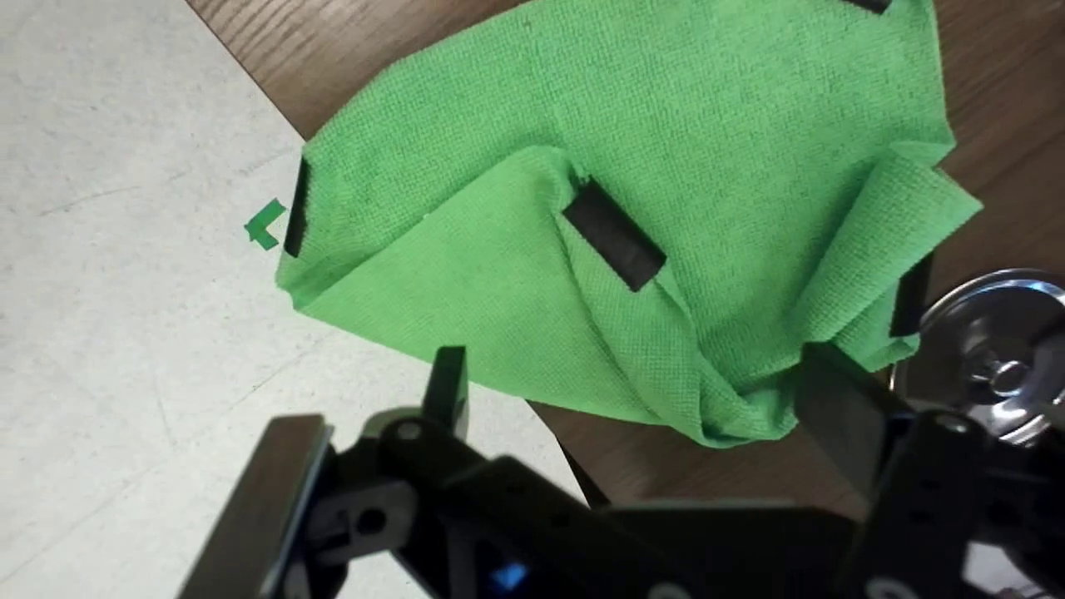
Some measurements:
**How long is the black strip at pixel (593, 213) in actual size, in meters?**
0.045 m

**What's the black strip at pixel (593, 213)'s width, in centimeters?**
1.8 cm

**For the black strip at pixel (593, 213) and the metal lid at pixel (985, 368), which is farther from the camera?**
The metal lid

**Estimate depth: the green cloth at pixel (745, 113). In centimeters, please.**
24.1 cm

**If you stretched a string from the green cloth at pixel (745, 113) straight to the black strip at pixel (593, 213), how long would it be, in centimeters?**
7.1 cm

